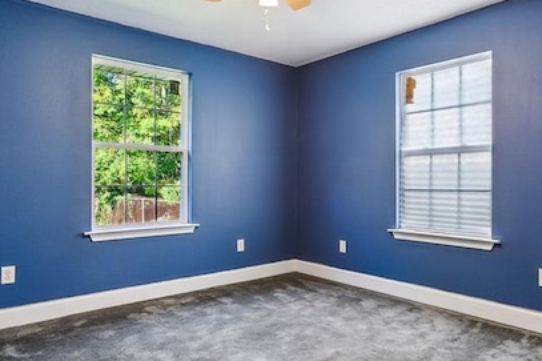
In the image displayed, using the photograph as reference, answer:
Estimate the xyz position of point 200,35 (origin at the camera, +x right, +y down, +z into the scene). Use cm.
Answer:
(-64, -134, 387)

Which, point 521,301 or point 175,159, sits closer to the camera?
point 521,301

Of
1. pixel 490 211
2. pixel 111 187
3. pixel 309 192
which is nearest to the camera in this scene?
pixel 490 211

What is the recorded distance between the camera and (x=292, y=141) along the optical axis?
481 cm

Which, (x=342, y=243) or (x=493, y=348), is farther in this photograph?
(x=342, y=243)

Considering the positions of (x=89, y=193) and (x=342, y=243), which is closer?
(x=89, y=193)

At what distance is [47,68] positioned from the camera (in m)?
3.28

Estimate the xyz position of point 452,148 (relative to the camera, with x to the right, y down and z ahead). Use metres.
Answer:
(1.51, -0.26, 3.33)

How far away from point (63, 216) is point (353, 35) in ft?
9.51

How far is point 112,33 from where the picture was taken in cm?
358

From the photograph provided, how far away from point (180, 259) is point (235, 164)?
110cm

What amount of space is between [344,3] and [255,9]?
0.69m

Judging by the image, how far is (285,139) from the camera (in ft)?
15.6

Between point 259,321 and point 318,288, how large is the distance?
107 centimetres

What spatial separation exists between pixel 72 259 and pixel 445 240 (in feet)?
9.85

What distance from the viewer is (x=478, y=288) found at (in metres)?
3.10

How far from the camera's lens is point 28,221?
3194 millimetres

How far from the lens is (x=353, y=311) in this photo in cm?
329

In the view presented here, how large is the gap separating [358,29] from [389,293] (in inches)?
94.3

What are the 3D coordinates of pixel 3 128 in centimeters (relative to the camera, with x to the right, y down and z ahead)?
(-191, -37, 311)

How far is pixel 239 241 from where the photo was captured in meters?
4.36

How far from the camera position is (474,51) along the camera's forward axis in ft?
10.3

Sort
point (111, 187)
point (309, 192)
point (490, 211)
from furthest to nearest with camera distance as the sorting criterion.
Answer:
point (309, 192)
point (111, 187)
point (490, 211)
